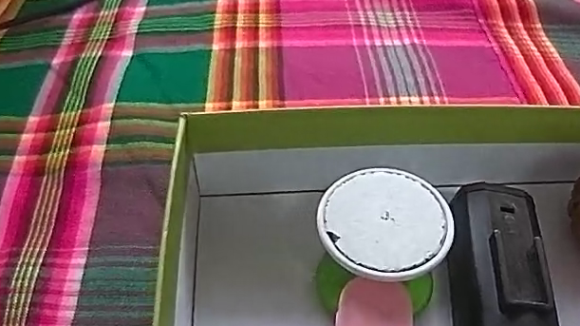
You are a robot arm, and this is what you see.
Prompt: Turning the image 90 degrees counterclockwise, in which half would the white disc land, bottom or top?
Response: Top.

Prompt: Suppose the image is mirrored so that its left and right trade places. Is the white disc then on the left or right side?
Response: Left.

